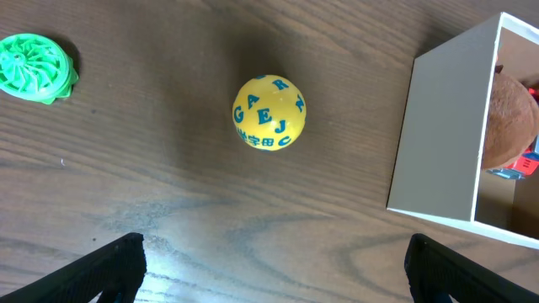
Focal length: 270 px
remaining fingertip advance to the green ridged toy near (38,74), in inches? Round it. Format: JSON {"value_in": 6}
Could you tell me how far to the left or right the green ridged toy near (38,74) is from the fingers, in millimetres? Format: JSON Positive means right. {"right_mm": -181}
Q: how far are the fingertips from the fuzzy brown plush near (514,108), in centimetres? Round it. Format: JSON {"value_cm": 30}
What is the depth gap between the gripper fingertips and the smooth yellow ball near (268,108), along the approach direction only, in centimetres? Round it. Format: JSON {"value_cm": 14}
